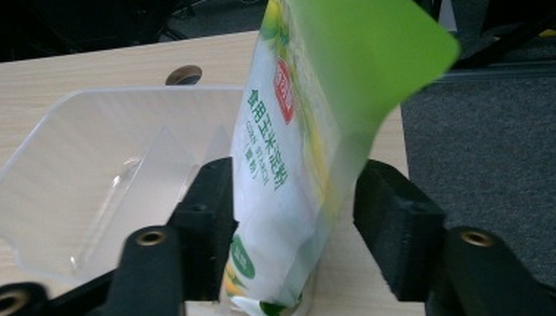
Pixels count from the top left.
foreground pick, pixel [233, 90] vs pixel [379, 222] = pixel [379, 222]
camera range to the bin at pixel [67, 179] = 27.2 cm
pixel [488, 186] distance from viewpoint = 88.4 cm
